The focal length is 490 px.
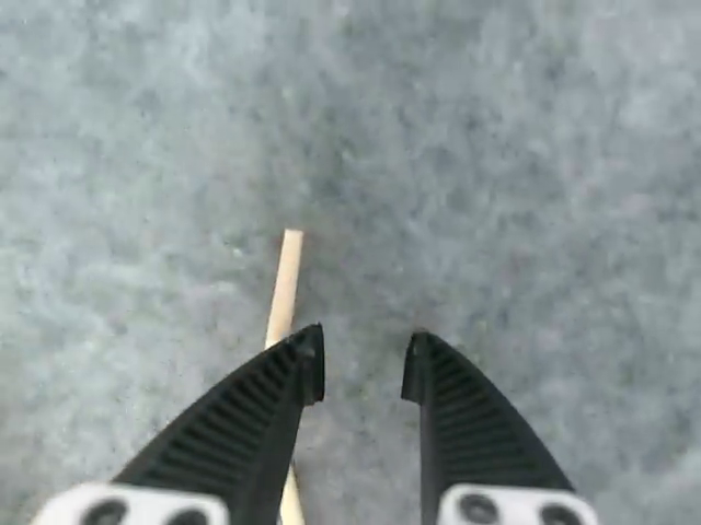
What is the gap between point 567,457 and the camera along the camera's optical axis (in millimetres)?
123

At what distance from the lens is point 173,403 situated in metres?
0.14

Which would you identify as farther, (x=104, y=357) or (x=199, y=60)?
(x=104, y=357)

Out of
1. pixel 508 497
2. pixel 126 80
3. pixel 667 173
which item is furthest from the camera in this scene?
pixel 126 80

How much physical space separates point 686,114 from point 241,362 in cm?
12.4

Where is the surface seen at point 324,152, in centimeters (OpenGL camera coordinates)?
(-0.9, 2.8, -12.3)

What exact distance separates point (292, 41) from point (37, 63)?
0.07m

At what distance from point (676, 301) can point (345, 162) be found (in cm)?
8.3

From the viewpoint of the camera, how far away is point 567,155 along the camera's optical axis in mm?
113

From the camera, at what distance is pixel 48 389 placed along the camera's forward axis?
153mm

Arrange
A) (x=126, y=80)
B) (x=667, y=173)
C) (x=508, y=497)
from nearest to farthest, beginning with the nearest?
(x=508, y=497), (x=667, y=173), (x=126, y=80)

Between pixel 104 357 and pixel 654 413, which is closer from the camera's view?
pixel 654 413

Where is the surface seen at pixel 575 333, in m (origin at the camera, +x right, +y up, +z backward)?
(0.051, -0.017, -0.118)

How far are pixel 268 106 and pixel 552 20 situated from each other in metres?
0.07

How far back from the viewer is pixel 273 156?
0.13 metres

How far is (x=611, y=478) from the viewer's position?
0.12 meters

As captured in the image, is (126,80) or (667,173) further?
(126,80)

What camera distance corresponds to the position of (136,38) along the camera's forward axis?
0.13 meters

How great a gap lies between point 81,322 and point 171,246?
0.04 metres

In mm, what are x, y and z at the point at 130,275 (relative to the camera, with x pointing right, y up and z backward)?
(-65, -4, -140)

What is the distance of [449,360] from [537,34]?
0.249ft

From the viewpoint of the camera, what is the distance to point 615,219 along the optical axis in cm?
11.3

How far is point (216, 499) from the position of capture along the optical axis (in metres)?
0.08
